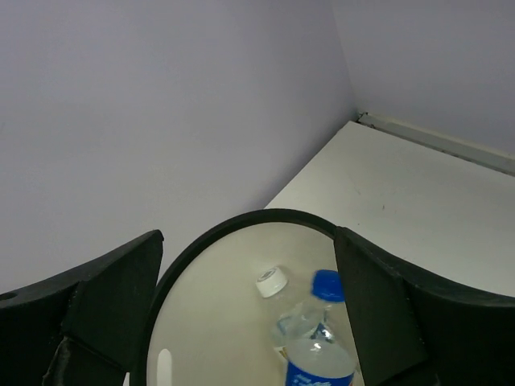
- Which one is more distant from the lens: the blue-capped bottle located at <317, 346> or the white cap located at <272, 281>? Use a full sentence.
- Of the blue-capped bottle located at <317, 346> and the white cap located at <272, 281>, the camera is farther from the white cap.
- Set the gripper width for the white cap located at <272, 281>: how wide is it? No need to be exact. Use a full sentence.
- Side to side, the width of the white cap located at <272, 281> is about 2 centimetres.
